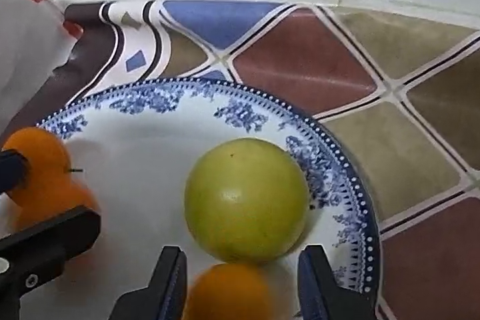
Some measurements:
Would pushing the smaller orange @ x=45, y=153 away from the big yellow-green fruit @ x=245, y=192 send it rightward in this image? No.
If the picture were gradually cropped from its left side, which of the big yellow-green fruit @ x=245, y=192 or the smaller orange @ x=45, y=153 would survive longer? The big yellow-green fruit.
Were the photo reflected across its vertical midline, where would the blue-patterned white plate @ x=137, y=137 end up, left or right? Right.
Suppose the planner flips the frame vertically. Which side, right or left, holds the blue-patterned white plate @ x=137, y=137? Left.
